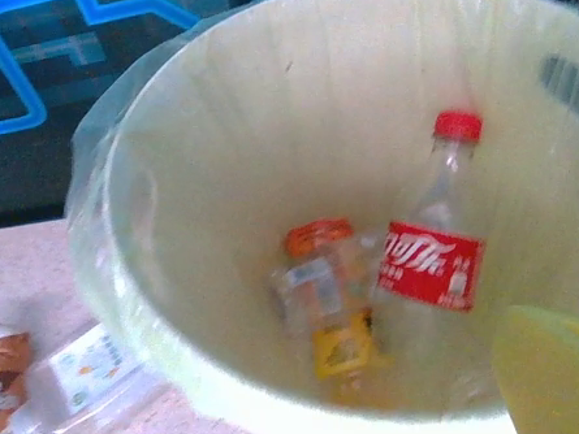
**Question:** Compute the distance along the gripper's forward axis from the finger tips to the bottle @ (427, 333). [m] A rough figure will do. Just the number.
**Answer:** 0.18

**Question:** Is the bin @ (285, 120) to your left, gripper-wise?
**Answer:** no

**Question:** left or right to line up w/ the bottle @ (427, 333)?
**Answer:** right

**Question:** What is the remaining forward travel for the fingers to reach the bin @ (285, 120) in m? A rough figure will do. Just the number.
**Answer:** 0.29

